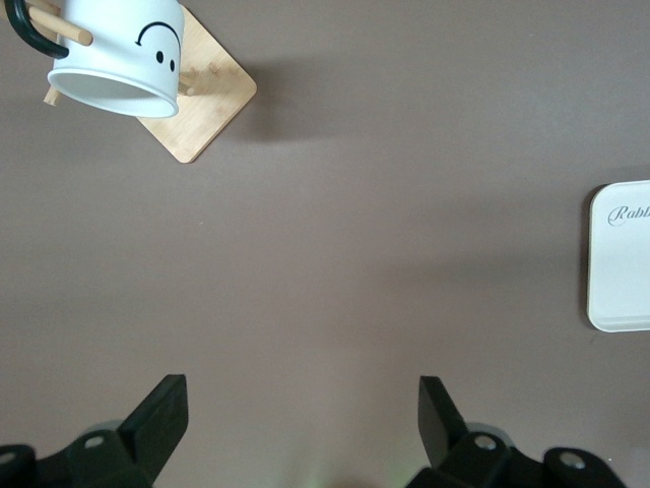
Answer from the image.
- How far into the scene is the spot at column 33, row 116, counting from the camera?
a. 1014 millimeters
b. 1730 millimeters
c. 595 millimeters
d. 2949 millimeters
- c
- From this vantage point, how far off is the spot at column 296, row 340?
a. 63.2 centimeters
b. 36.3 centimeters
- a
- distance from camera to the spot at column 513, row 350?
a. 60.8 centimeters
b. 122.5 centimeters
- a
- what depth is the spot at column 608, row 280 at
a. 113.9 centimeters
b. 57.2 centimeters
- b
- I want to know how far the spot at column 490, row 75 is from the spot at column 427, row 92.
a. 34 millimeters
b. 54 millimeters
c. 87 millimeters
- c
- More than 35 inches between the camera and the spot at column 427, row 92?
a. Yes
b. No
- b
